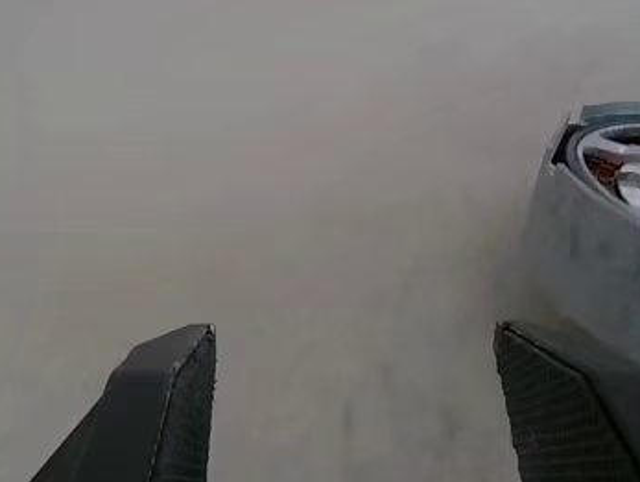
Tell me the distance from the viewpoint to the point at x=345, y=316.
0.190 meters

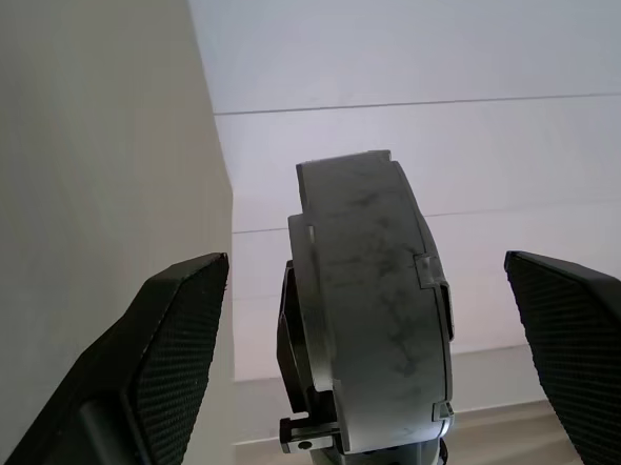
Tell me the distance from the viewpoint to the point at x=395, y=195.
0.111 meters

